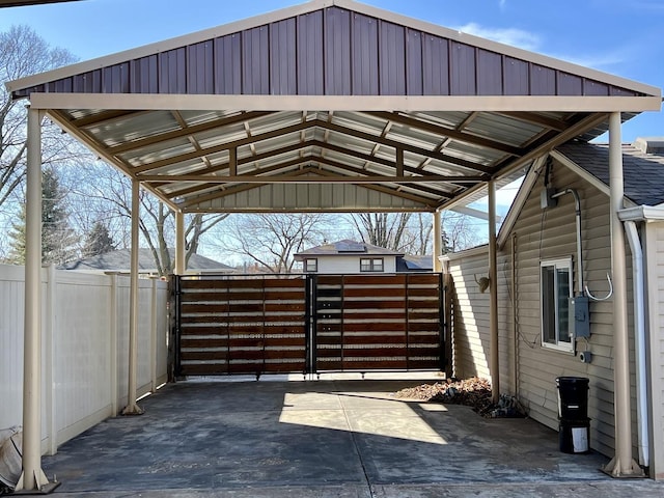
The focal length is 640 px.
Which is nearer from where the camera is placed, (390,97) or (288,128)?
(390,97)

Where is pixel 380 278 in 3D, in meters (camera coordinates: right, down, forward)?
(0.87, 0.54, 11.57)

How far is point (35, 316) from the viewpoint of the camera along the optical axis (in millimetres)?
5066

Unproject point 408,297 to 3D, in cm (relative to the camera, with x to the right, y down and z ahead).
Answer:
(139, 88, 1162)

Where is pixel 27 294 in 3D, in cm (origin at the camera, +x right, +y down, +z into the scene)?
(-241, 36, 505)

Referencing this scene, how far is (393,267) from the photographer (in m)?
26.6

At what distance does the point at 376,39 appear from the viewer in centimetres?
529

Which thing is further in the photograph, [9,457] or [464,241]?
[464,241]

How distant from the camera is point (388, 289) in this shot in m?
11.6

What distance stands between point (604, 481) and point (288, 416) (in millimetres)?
3981

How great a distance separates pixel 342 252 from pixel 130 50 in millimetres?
21162

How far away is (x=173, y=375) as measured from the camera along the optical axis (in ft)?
37.5

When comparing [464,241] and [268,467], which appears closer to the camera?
[268,467]

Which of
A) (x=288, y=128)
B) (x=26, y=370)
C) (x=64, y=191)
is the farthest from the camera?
(x=64, y=191)

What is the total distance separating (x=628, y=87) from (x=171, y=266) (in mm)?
26052

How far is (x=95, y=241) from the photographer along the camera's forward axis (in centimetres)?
2948

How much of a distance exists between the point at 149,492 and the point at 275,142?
231 inches

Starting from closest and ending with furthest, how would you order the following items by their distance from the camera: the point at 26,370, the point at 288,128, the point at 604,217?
the point at 26,370 < the point at 604,217 < the point at 288,128

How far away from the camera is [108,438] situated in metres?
6.79

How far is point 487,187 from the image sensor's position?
9.56 m

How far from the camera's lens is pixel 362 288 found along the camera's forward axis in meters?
11.6

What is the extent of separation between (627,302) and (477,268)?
4557mm

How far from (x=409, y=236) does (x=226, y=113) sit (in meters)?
26.5
